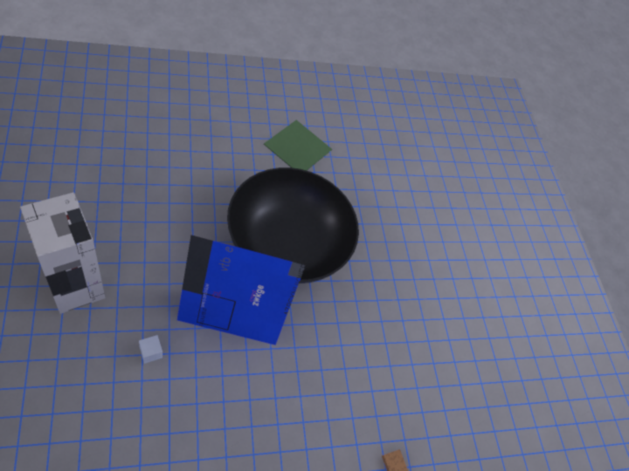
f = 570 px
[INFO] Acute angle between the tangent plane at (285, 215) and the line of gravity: 81 deg
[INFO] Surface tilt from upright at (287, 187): 37 deg
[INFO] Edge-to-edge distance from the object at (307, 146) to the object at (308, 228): 5.3 cm
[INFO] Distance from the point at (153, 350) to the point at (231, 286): 12.3 cm
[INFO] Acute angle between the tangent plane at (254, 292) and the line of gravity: 15 deg
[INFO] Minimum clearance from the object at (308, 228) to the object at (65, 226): 16.9 cm
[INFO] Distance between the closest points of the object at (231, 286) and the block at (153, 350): 3.6 cm
